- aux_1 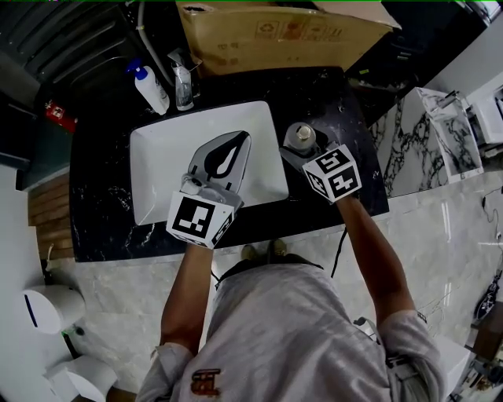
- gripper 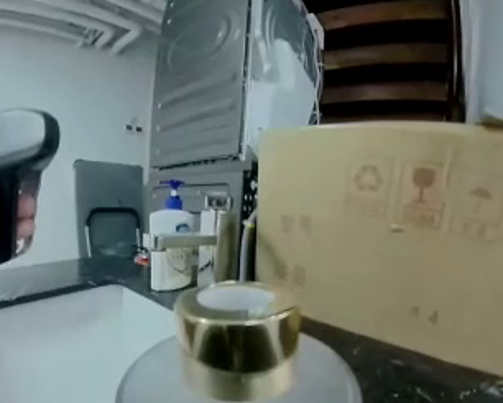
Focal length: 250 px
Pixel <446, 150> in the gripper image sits 231 millimetres from the camera.
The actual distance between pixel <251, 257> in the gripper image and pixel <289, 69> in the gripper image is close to 687 millimetres.
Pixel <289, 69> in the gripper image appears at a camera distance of 910 millimetres.
